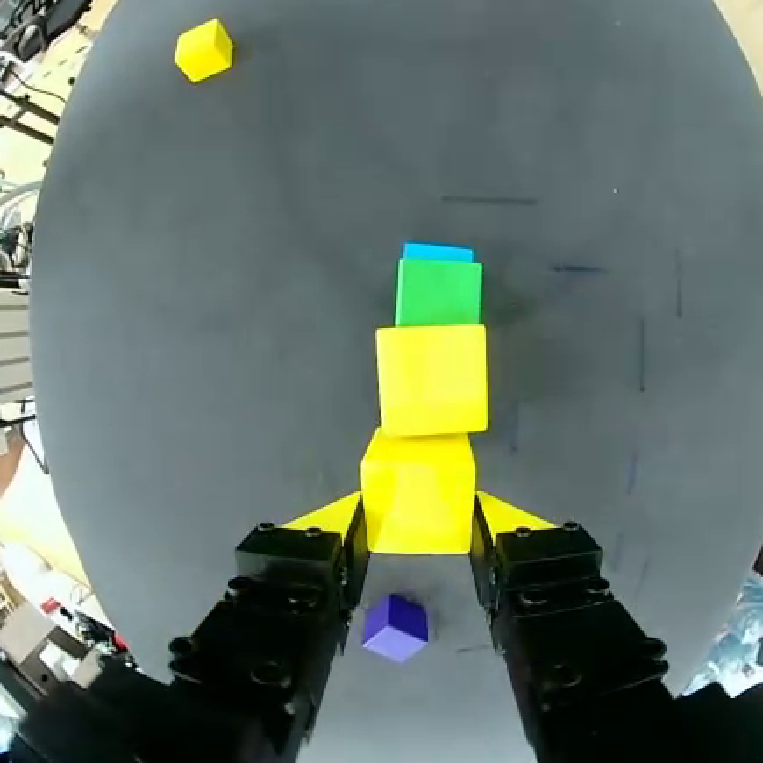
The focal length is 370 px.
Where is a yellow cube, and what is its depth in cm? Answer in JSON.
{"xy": [430, 365], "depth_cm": 9.8}
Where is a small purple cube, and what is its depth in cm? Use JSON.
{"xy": [395, 628], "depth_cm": 17.4}
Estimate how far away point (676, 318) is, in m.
0.19
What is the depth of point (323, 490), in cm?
19.3
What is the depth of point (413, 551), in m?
0.10
